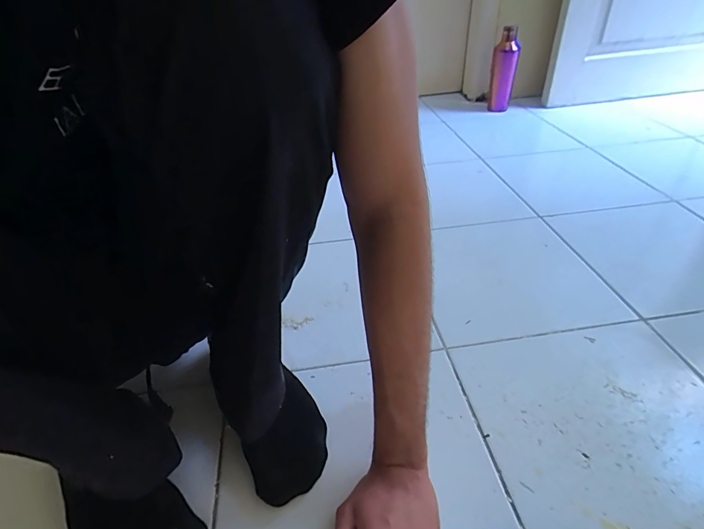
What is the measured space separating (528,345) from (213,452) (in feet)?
1.41

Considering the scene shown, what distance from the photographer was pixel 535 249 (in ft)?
2.76

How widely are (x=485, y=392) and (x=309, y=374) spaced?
0.754 ft

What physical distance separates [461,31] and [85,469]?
1.61 metres

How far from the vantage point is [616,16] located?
1.32 meters

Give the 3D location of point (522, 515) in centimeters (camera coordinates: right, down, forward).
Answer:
(16.8, 24.8, 41.0)

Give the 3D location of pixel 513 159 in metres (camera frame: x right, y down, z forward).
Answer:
(0.569, -0.372, 1.467)

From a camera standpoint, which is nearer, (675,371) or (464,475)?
(464,475)

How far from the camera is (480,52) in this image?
1404mm

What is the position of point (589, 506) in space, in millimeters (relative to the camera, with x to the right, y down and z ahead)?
(238, 241, 415)

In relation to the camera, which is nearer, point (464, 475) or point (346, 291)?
point (464, 475)

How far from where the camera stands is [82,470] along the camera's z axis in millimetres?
356

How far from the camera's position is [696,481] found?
1.388 ft

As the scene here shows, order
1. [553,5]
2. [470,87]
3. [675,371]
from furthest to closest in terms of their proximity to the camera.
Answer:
[470,87] → [553,5] → [675,371]

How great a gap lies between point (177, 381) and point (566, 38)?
1.60 m

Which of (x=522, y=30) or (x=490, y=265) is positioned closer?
(x=490, y=265)

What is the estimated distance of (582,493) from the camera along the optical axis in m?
0.42

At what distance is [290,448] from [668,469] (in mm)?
401

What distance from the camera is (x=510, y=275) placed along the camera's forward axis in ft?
2.92

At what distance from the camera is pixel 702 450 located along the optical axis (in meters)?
0.45

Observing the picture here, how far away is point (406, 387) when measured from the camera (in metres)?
0.38

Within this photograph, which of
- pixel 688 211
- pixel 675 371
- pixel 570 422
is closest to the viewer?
pixel 570 422

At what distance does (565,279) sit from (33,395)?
78.8 cm
